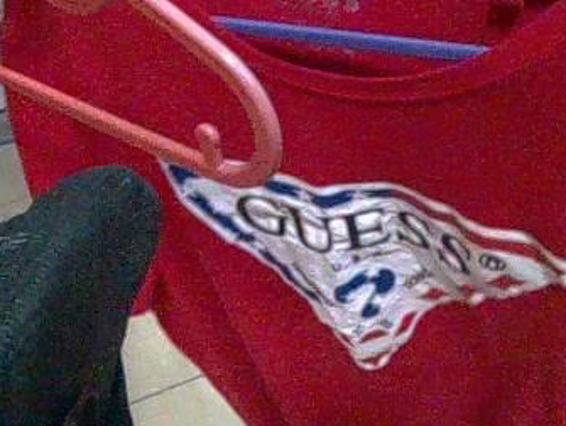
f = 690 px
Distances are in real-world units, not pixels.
1. what is distance between pixel (x=179, y=31) and pixel (x=426, y=142)
approximately 15.5 centimetres
2. Out of pixel (x=179, y=31) and pixel (x=475, y=95), which is closer in?
pixel (x=179, y=31)
3. which of pixel (x=426, y=142) and pixel (x=26, y=349) does the camera see from farther away
pixel (x=426, y=142)
4. Depth reading at pixel (x=387, y=9)?
approximately 27.2 centimetres
5. Say the depth of pixel (x=522, y=244).
approximately 32.9 centimetres
